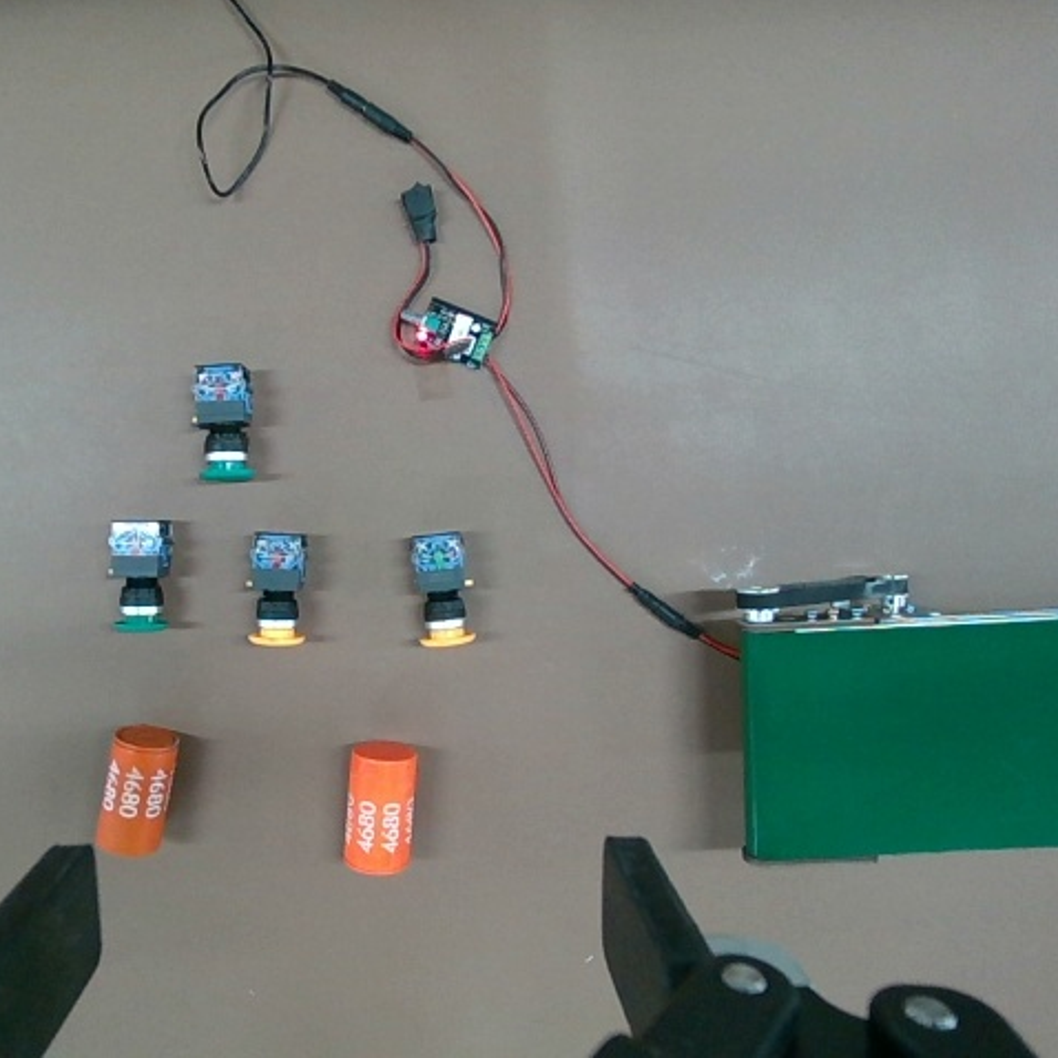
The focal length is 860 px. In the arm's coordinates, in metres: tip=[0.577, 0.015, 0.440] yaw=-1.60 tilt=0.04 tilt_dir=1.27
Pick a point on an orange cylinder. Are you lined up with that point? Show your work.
Orange cylinder: at (381, 764)
Going straight down, the gripper lands at: (417, 579)
Gap right in the image ~ -0.025 m
Gap up in the image ~ -0.124 m
Image right, in the arm's axes = (cos(yaw), sin(yaw)) = (cos(-1.60), sin(-1.60)) = (-0.029, -1.000)
Image up, in the arm's axes = (-sin(yaw), cos(yaw)) = (1.000, -0.029)
Move = gap right * image right + gap up * image up = -0.025 * (-0.029, -1.000) + (-0.124) * (1.000, -0.029) = (-0.123, 0.029) m
New position = tip + move = (0.577, 0.015) + (-0.123, 0.029) = (0.454, 0.044) m
Length of the move = sqrt((-0.123)**2 + 0.029**2) = 0.126 m
Lined up (within 0.02 m)? 0.126 >= 0.02, so no
